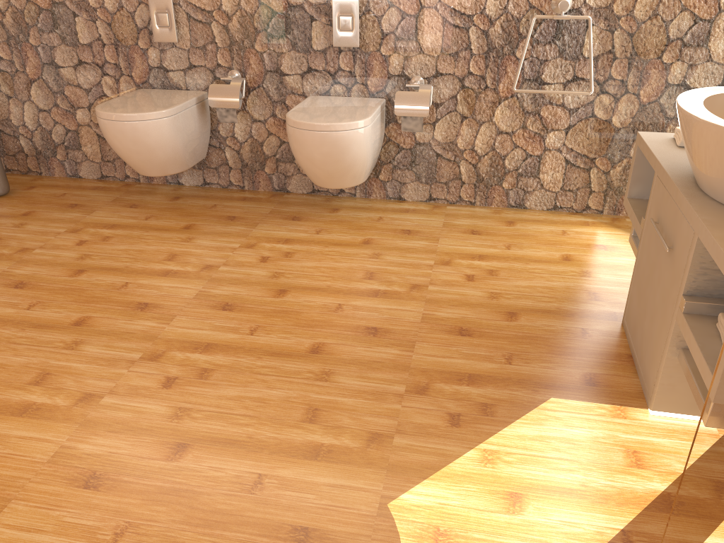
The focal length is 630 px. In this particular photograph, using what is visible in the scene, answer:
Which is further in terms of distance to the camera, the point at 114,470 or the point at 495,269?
the point at 495,269

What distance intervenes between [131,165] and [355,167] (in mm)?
1070

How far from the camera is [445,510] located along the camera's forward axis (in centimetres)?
142

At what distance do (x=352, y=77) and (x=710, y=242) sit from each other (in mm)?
1915

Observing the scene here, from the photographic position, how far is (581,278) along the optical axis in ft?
7.90

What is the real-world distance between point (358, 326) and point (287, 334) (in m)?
0.24

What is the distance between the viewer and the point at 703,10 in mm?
2498

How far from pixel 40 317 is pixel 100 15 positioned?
162 centimetres

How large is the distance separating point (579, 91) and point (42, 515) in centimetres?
242

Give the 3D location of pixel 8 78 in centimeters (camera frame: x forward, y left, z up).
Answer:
(325, 183, 100)

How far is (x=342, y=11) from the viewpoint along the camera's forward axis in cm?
276

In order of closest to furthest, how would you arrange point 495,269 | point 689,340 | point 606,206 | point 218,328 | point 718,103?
point 689,340
point 718,103
point 218,328
point 495,269
point 606,206

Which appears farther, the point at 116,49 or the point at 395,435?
the point at 116,49

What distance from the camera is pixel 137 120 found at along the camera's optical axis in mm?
2670

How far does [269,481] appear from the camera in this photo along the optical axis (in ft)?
4.91

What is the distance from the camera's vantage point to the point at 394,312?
2.19 m

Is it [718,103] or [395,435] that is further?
[718,103]

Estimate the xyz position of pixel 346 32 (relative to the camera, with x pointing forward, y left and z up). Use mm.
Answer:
(2801, 68, 1066)

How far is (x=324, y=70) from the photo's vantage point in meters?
2.91

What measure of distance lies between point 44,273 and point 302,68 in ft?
4.72

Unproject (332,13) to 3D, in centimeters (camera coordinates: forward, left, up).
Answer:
(277, 13, 114)

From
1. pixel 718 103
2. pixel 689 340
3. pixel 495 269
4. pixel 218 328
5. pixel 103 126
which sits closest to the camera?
pixel 689 340

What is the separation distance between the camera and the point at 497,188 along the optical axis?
300cm
